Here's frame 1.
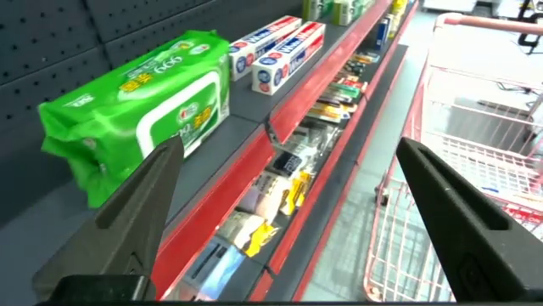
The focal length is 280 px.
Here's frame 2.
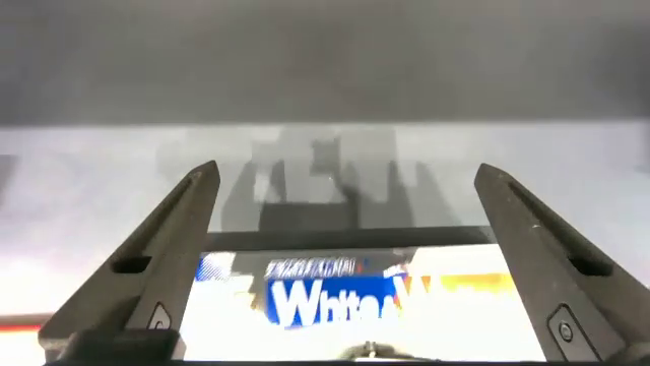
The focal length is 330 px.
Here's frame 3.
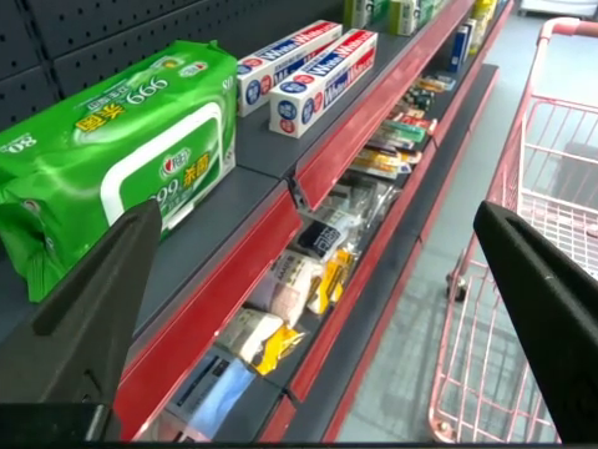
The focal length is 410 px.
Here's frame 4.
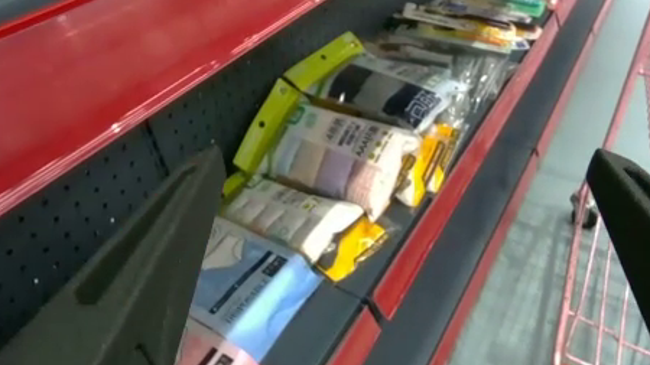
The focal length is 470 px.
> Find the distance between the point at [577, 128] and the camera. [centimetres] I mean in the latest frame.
150.1
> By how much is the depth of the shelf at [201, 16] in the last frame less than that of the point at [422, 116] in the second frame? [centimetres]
9.5
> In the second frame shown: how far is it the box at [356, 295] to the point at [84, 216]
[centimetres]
20.0
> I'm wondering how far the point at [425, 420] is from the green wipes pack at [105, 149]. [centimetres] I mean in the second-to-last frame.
115.6
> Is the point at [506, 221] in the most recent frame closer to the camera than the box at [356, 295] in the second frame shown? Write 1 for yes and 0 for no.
0
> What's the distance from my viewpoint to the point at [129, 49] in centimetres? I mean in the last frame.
16.5
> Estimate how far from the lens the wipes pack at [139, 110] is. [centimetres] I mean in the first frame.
23.8
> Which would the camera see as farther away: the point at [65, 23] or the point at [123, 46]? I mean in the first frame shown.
point at [123, 46]
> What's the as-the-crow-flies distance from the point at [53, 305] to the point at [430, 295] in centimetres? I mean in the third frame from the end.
23.6
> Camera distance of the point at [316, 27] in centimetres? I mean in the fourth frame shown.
82.0
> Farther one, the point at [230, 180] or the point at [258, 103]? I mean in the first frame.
point at [258, 103]
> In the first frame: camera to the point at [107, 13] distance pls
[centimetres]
46.7
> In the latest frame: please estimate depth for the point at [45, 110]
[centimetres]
14.8
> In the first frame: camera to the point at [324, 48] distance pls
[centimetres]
56.0
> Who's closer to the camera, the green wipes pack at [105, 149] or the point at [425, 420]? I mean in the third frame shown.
green wipes pack at [105, 149]
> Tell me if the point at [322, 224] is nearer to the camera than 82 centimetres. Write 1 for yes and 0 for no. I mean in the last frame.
1
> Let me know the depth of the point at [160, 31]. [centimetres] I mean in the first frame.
56.3
